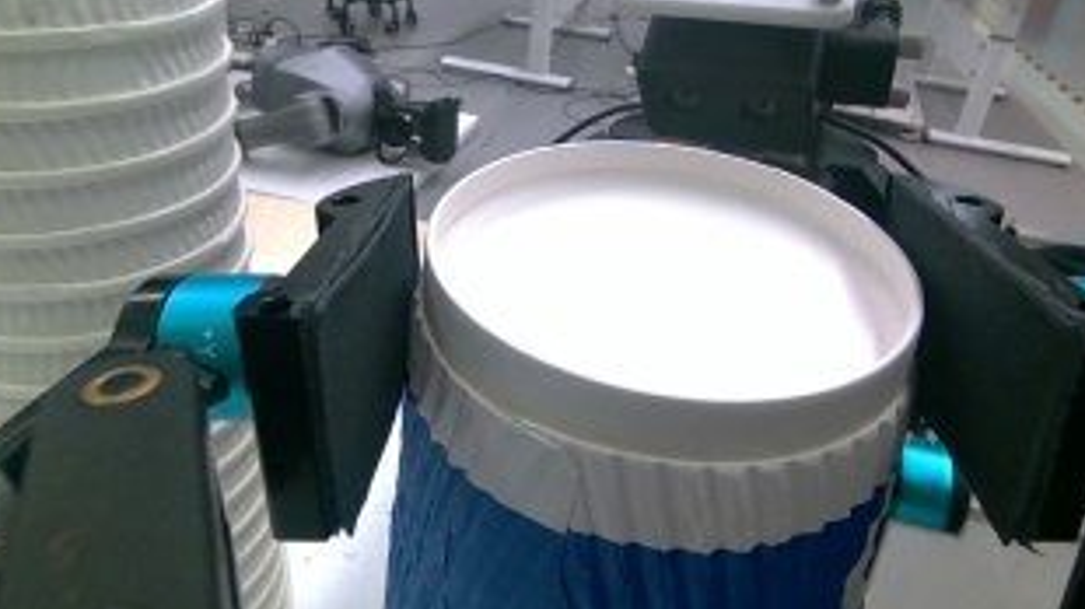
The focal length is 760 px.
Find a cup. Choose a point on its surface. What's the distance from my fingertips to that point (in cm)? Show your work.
Where the fingertips would meet: at (651, 262), depth: about 11.2 cm
Cup: at (663, 379), depth: about 7.6 cm
Ahead = object depth - fingertip depth = 7.6 - 11.2 = -3.6 cm
Right of the fingertips: about -0.2 cm
Down from the fingertips: about 1.0 cm
Distance = sqrt(ahead^2 + right^2 + down^2) = sqrt((-3.6)^2 + (-0.2)^2 + 1.0^2) = 3.7 cm
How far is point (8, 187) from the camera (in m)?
0.159
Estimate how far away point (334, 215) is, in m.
0.092
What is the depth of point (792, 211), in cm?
10.8
